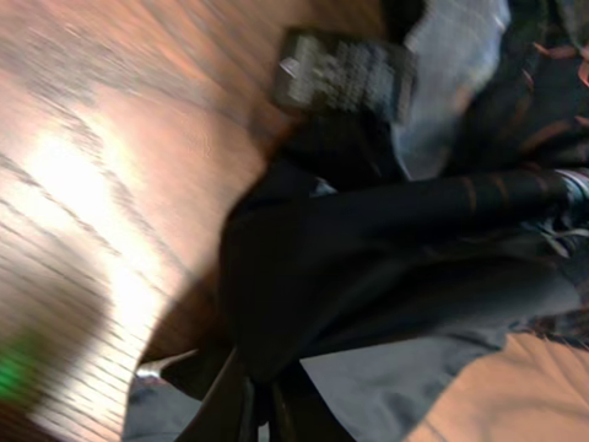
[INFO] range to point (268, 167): 172mm
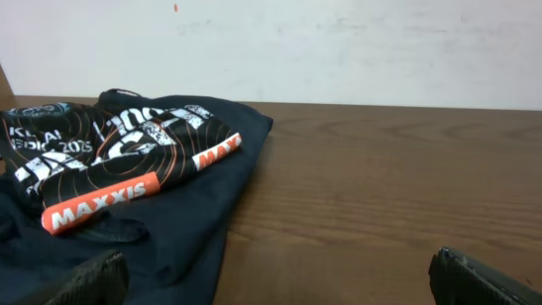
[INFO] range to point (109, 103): 389mm
